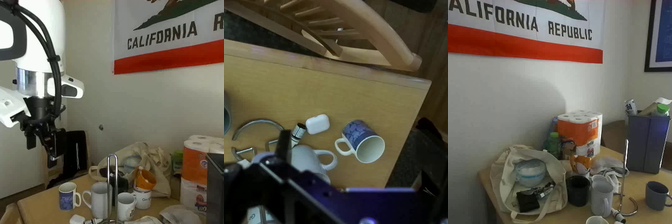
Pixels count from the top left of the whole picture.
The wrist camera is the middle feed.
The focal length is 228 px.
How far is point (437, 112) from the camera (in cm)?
190.6
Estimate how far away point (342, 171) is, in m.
0.680
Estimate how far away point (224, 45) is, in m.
0.448
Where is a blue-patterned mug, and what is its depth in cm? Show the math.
Pixel: (358, 138)
Edge pixels: (342, 131), (381, 156)
Apparent size = √((381 − 342)² + (156 − 131)²) = 46 px
True size ≈ 11.5 cm
Distance from the camera = focal length × true size ÷ apparent size = 228 × 11.5 ÷ 46 = 57.0 cm
